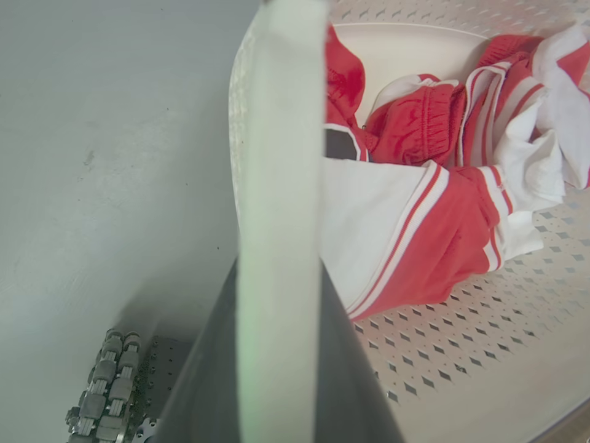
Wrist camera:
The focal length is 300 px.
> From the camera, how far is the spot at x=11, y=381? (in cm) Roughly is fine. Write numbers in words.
Thirty-eight centimetres.
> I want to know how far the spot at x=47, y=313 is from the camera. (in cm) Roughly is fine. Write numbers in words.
Thirty-seven centimetres.
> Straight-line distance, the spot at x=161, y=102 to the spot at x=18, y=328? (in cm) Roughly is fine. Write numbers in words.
Thirty-four centimetres.
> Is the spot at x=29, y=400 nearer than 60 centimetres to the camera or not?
Yes.
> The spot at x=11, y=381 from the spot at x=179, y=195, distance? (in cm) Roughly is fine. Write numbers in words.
Thirty-four centimetres.
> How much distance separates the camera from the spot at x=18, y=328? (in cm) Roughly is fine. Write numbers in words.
Thirty-six centimetres.
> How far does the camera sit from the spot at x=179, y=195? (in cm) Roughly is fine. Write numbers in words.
Thirty-nine centimetres.
